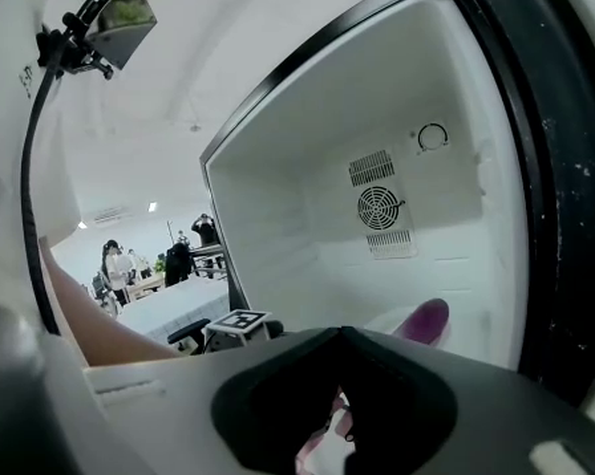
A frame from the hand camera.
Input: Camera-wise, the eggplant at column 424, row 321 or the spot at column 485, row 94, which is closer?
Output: the spot at column 485, row 94
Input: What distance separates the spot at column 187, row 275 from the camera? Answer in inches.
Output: 97.4 in
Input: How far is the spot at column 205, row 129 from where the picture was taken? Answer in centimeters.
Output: 391.8 cm
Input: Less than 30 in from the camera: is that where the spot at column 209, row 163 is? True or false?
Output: true
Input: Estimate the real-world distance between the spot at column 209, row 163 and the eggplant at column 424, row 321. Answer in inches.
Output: 16.7 in
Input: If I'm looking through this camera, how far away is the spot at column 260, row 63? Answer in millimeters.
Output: 2799 mm
